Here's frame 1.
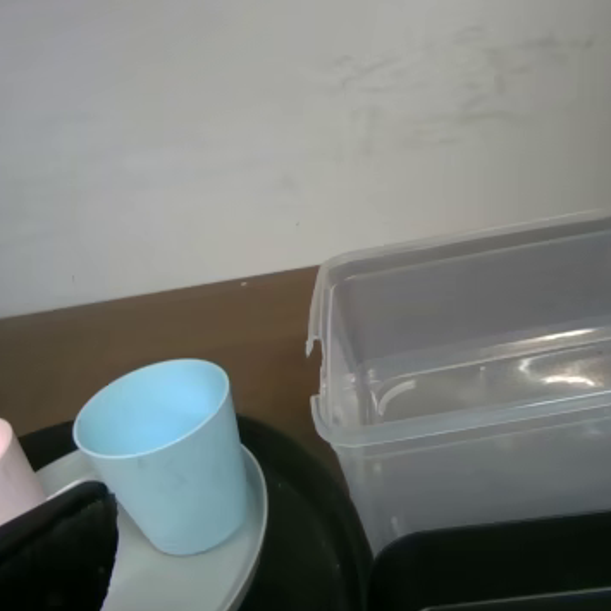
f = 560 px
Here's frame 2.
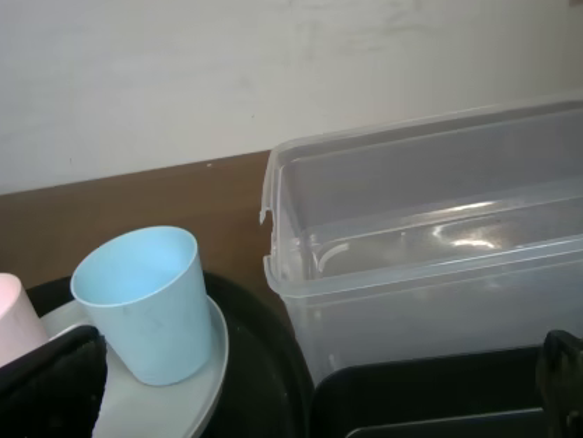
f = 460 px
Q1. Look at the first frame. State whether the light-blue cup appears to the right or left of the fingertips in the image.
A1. left

